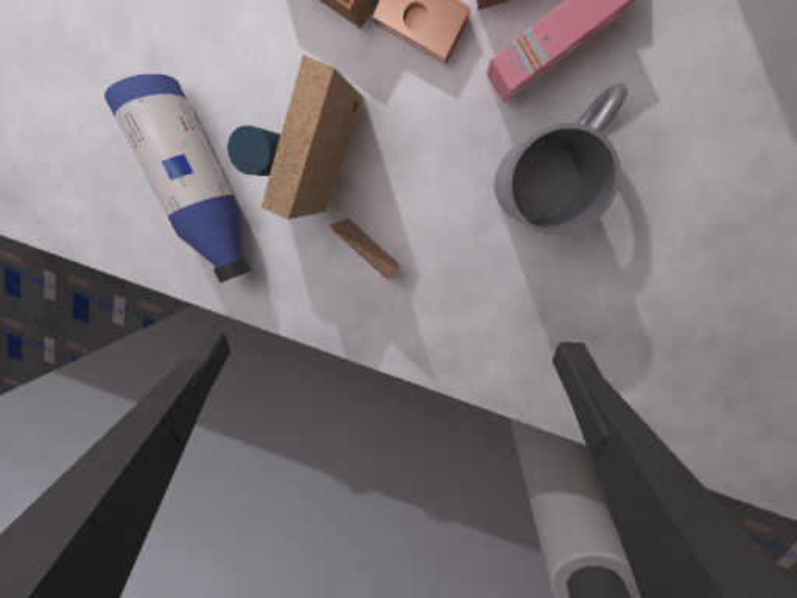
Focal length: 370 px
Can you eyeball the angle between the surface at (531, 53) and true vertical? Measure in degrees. 90 degrees
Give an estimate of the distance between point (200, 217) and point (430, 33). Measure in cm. 22.3 cm
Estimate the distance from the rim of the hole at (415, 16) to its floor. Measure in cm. 1.0 cm
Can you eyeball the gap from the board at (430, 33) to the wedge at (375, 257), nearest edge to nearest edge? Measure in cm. 14.1 cm
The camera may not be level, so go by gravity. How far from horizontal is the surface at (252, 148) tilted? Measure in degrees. 0 degrees
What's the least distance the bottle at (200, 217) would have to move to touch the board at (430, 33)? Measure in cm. 16.2 cm
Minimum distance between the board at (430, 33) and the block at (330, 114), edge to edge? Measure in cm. 4.8 cm
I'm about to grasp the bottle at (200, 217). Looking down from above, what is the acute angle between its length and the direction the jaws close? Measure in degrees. 67 degrees
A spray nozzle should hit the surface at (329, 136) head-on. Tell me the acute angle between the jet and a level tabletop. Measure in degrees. 0 degrees
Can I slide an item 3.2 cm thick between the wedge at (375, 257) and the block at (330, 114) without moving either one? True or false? false
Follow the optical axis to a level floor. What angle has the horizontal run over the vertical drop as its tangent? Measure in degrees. 19 degrees
